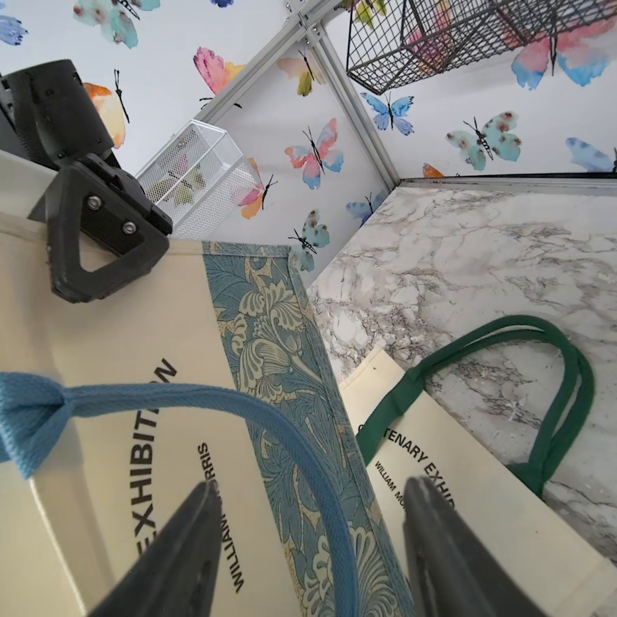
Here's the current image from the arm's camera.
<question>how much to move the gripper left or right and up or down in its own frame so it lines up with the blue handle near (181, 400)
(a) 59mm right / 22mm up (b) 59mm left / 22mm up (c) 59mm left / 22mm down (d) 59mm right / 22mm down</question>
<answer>(c) 59mm left / 22mm down</answer>
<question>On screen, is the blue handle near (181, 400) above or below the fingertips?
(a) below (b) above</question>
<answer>(b) above</answer>
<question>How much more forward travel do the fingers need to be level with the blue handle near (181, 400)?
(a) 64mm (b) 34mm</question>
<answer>(a) 64mm</answer>
